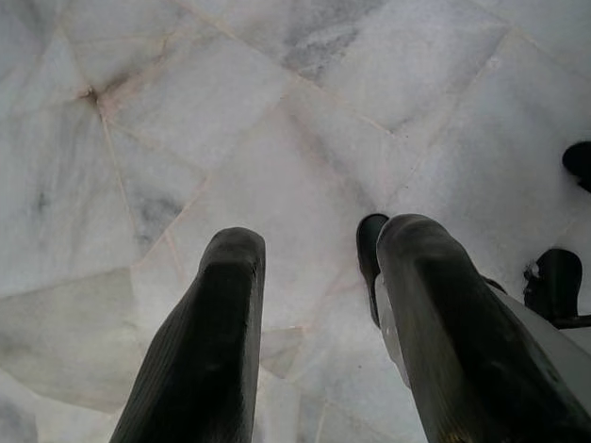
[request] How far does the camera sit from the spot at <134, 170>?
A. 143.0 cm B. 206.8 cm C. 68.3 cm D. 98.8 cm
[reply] C. 68.3 cm
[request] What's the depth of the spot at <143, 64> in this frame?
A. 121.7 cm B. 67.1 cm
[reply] B. 67.1 cm
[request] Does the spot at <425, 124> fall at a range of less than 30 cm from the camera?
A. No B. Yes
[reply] A. No
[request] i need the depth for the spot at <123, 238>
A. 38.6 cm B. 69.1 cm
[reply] B. 69.1 cm
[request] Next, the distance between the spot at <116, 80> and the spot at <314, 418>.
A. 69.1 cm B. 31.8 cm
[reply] A. 69.1 cm
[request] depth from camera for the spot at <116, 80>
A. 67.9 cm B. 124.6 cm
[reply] A. 67.9 cm
